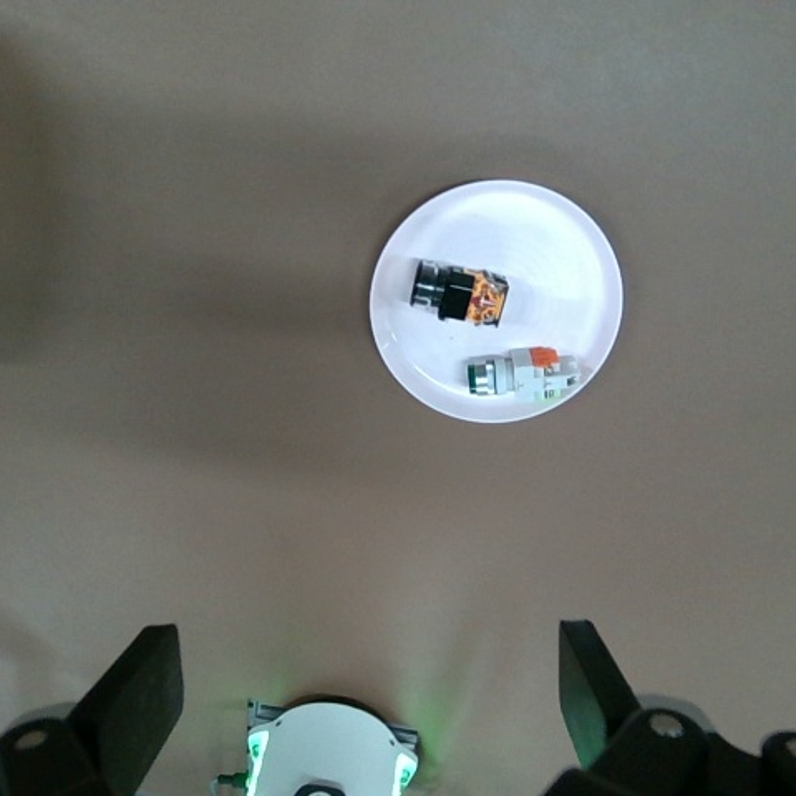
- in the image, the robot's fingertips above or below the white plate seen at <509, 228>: Below.
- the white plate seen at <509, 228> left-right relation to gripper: Right.
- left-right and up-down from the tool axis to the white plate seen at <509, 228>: Right 84 mm, then up 148 mm.
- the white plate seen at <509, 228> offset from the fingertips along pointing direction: 314 mm.
